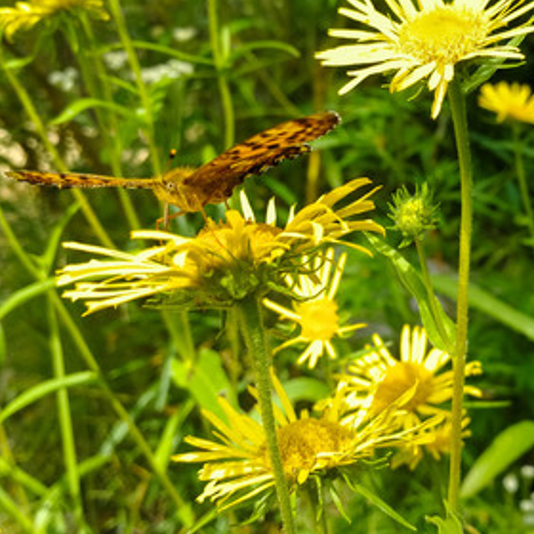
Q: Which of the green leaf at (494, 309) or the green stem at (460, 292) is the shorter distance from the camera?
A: The green stem.
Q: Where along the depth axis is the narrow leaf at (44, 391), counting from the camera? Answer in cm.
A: 30.0 centimeters.
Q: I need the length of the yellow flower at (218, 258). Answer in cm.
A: 4.3 centimeters.
